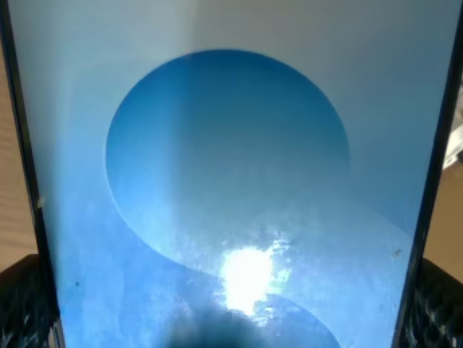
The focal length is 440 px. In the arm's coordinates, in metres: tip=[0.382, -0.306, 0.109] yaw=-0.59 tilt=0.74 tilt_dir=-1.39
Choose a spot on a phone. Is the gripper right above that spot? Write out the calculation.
Phone: at (235, 18)
Spot straight below the gripper: (226, 281)
Error right in the image ≈ 0.017 m
Error up in the image ≈ 0.049 m
Image right, in the arm's axes = (cos(yaw), sin(yaw)) = (cos(-0.59), sin(-0.59)) = (0.831, -0.556)
Image up, in the arm's axes = (-sin(yaw), cos(yaw)) = (0.556, 0.831)
Move = error right × image right + error up × image up = 0.017 × (0.831, -0.556) + 0.049 × (0.556, 0.831) = (0.041, 0.031) m
New position = tip + move = (0.382, -0.306) + (0.041, 0.031) = (0.423, -0.275) m
Length of the move = √(0.041² + 0.031²) = 0.051 m
Lined up (within 0.02 m)? 0.051 ≥ 0.02, so no
